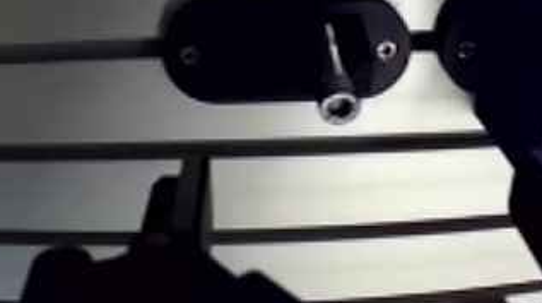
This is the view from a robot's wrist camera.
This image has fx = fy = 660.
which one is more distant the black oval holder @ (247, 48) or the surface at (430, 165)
the surface at (430, 165)
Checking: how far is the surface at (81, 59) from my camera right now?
28 centimetres
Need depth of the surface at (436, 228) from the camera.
34 centimetres
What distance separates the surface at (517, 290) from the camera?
36 centimetres
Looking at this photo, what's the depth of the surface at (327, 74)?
24 centimetres
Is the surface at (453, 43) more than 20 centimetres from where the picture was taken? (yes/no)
yes
